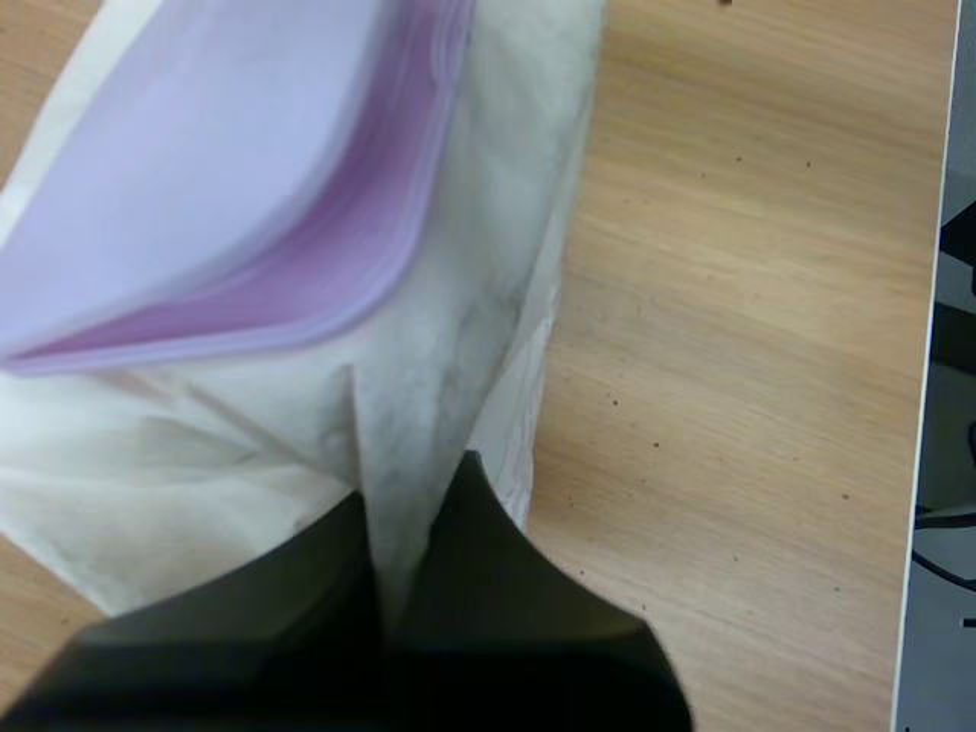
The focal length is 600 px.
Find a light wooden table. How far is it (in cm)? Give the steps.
Location: (732, 383)
Endpoints: (555, 339), (919, 373)
Apparent size = sqrt((919 - 555)**2 + (373 - 339)**2) = 366 px
True size ~ 10.9 cm
Distance = focal length * true size / apparent size = 600 * 10.9 / 366 = 17.9 cm
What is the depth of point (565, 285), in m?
0.177
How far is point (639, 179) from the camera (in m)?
0.194
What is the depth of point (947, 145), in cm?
21.7
